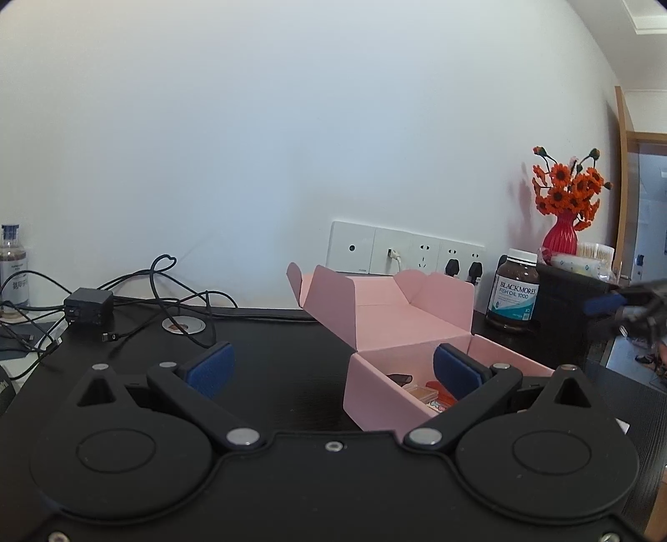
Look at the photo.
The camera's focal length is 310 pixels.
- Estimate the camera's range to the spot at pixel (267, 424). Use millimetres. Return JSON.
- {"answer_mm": 226}
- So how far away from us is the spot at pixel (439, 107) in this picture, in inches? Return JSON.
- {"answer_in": 23.4}
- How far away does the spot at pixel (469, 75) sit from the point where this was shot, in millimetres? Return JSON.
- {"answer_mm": 615}
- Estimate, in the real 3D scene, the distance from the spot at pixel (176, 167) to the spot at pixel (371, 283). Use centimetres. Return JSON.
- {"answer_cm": 34.3}
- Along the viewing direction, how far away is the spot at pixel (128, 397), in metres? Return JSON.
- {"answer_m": 0.068}
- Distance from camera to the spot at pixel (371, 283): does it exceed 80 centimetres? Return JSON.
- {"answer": false}
